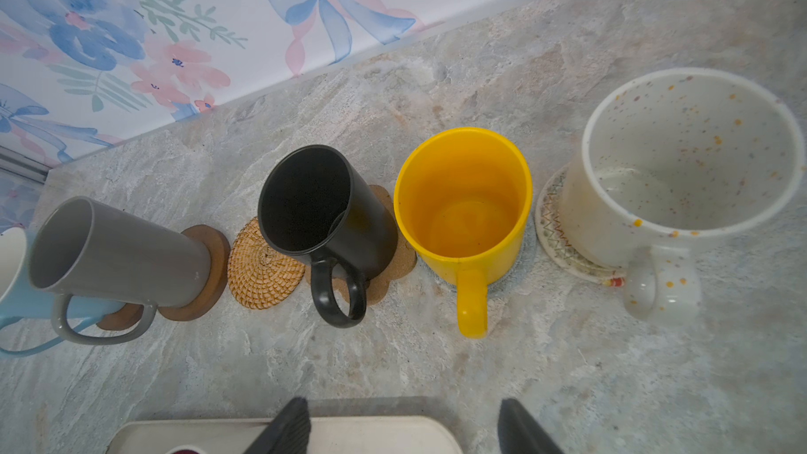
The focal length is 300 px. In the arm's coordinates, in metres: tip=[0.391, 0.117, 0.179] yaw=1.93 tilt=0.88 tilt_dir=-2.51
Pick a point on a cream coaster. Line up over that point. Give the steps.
Cream coaster: at (552, 218)
Going straight down, the gripper lands at: (463, 385)
Error right in the picture ~ 0.085 m
Error up in the picture ~ 0.120 m
Picture right, in the arm's axes = (cos(yaw), sin(yaw)) = (cos(1.93), sin(1.93)) = (-0.352, 0.936)
Picture up, in the arm's axes = (-sin(yaw), cos(yaw)) = (-0.936, -0.352)
Move = error right * picture right + error up * picture up = 0.085 * (-0.352, 0.936) + 0.120 * (-0.936, -0.352) = (-0.142, 0.037) m
Goal = tip + move = (0.391, 0.117) + (-0.142, 0.037) = (0.249, 0.154) m
Length of the move = sqrt((-0.142)**2 + 0.037**2) = 0.147 m
Already lined up (within 0.02 m)? 0.147 >= 0.02, so no
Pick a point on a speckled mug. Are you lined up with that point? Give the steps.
Speckled mug: at (681, 163)
Going straight down, the gripper lands at: (463, 385)
Error right in the picture ~ 0.164 m
Error up in the picture ~ 0.132 m
Picture right, in the arm's axes = (cos(yaw), sin(yaw)) = (cos(1.93), sin(1.93)) = (-0.352, 0.936)
Picture up, in the arm's axes = (-sin(yaw), cos(yaw)) = (-0.936, -0.352)
Move = error right * picture right + error up * picture up = 0.164 * (-0.352, 0.936) + 0.132 * (-0.936, -0.352) = (-0.181, 0.107) m
Goal = tip + move = (0.391, 0.117) + (-0.181, 0.107) = (0.210, 0.224) m
Length of the move = sqrt((-0.181)**2 + 0.107**2) = 0.210 m
Lined up (within 0.02 m)? 0.210 >= 0.02, so no
